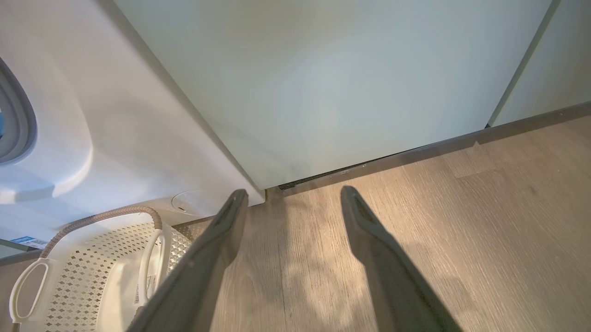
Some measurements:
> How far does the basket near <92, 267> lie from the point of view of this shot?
About 18.8 inches.
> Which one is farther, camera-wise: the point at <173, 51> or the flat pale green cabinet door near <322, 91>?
The flat pale green cabinet door near <322, 91>.
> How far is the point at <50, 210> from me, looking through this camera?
About 15.3 inches.
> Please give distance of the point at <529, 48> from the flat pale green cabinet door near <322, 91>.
About 10.6 inches.
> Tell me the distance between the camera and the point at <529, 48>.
About 10.5 inches.
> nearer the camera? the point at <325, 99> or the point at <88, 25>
The point at <88, 25>.
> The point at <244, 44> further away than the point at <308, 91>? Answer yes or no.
No.
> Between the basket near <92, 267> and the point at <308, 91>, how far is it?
About 23.8 inches.
